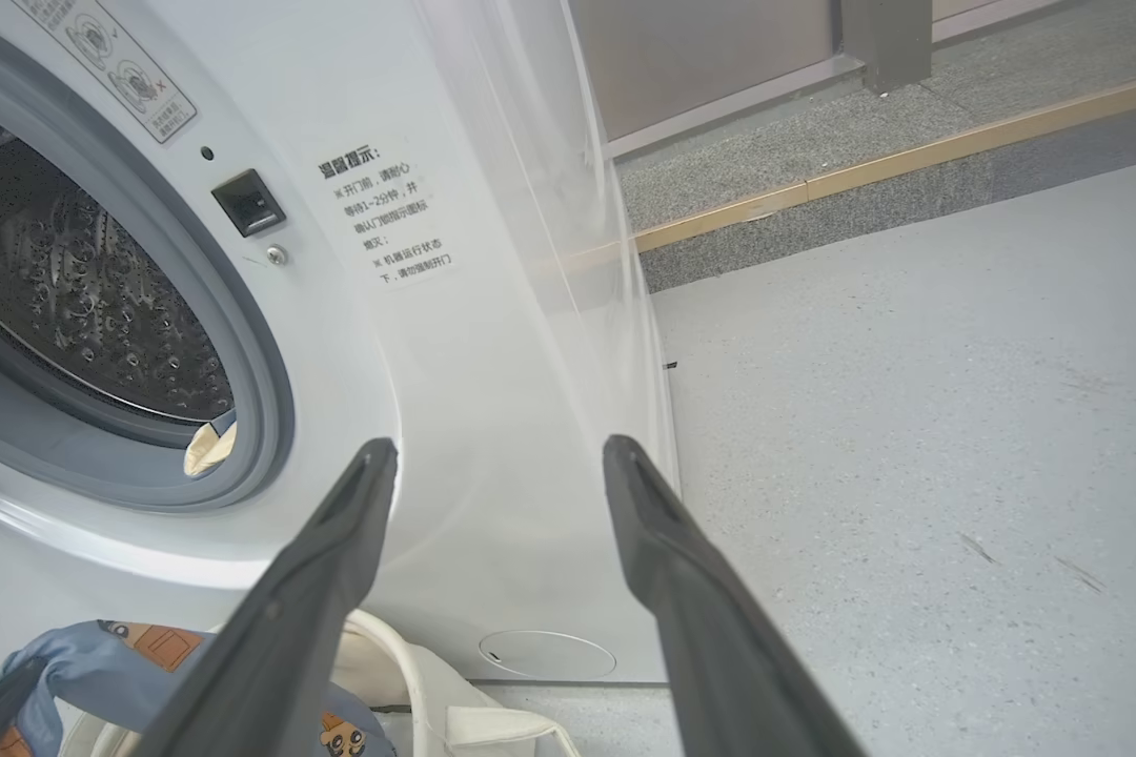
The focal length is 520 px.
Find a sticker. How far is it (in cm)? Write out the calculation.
Position in the image: (379, 187)
Edges: (363, 145), (412, 283)
Size in pixels = sqrt((412 - 363)**2 + (283 - 145)**2) = 146 px
Actual size ~ 4.9 cm
Distance = focal length * actual size / size in pixels = 520 * 4.9 / 146 = 17.5 cm
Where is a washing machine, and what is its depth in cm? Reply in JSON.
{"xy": [252, 208], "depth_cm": 20.6}
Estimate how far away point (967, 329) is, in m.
0.598
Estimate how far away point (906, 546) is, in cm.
45.9
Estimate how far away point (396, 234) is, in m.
0.184
